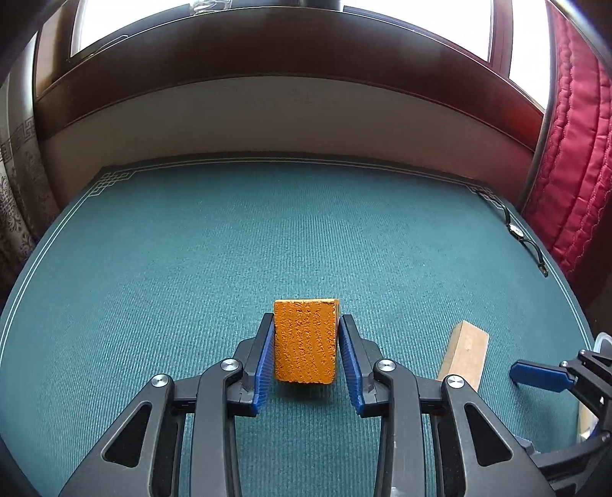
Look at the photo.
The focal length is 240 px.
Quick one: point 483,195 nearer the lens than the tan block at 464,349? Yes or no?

No

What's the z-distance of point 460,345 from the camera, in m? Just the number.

0.119

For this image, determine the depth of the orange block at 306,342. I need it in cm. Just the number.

10.6

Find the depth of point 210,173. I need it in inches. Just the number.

10.4

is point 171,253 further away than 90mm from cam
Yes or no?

Yes

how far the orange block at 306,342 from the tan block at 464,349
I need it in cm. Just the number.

10.2

